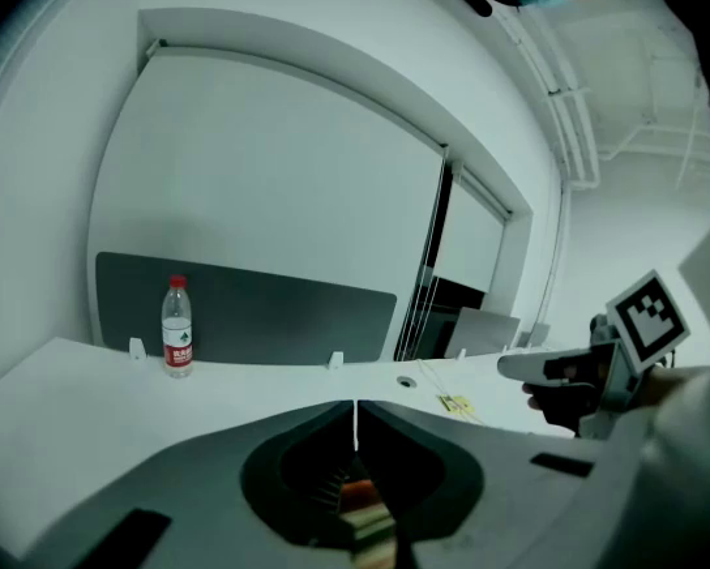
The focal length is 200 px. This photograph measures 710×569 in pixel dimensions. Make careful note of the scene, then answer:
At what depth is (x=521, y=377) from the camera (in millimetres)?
150

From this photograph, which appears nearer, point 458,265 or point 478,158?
point 478,158

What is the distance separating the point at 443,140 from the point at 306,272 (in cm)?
89.0

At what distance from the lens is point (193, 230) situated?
1.539ft

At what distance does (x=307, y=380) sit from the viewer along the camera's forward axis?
46.2cm

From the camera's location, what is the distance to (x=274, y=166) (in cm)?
53.9

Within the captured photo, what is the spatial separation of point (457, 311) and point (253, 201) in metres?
1.355

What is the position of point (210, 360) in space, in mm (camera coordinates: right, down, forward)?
(-366, 189, 405)

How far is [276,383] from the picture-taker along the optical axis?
0.417m

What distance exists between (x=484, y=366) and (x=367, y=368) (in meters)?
0.623

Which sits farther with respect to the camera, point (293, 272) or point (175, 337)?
point (293, 272)

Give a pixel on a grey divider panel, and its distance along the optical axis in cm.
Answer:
[247,309], 41.8 cm

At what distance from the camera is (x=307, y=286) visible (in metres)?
0.466

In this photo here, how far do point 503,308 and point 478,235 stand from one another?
21.31 inches

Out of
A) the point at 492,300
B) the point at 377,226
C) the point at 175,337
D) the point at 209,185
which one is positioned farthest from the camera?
the point at 492,300

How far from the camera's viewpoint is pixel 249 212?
535 mm

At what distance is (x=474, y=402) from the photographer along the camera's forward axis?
19.15 inches

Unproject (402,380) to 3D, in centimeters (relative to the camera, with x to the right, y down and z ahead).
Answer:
(15.1, 29.9, 56.1)
